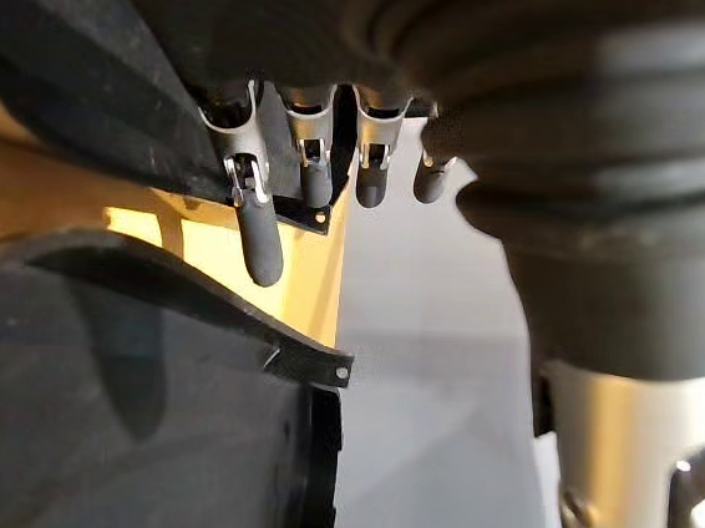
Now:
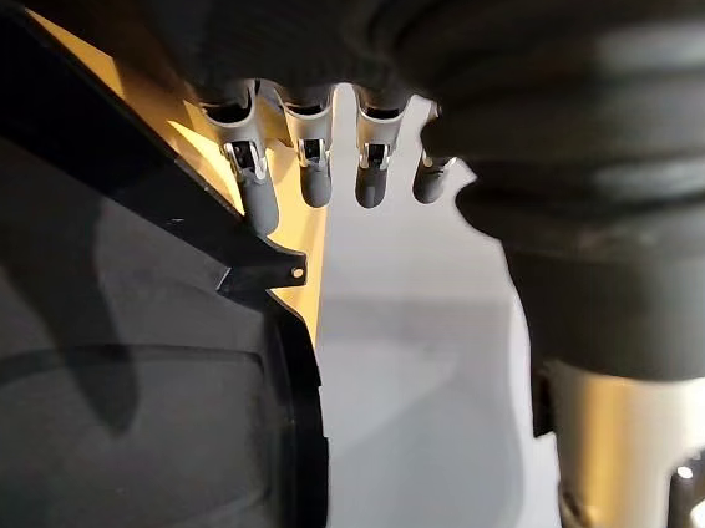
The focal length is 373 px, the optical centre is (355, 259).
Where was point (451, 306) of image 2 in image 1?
[468, 344]
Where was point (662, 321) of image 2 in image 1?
on the gripper
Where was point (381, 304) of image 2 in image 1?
[398, 340]
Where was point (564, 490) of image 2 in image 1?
on the gripper
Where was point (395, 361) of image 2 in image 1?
[412, 400]
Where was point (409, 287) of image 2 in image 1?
[425, 323]
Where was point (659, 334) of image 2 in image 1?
on the gripper
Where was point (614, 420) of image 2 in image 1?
on the gripper
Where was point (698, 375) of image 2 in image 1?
on the gripper
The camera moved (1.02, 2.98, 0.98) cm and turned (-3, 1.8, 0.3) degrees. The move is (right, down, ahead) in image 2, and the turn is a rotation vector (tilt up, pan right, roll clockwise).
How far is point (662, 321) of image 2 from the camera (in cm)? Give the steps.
Match in image 1: it moves with the camera, so can't triangulate
Estimated depth ≈ 4.4 cm
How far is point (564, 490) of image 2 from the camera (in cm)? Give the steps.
Match in image 1: it moves with the camera, so can't triangulate
Estimated depth ≈ 5.8 cm
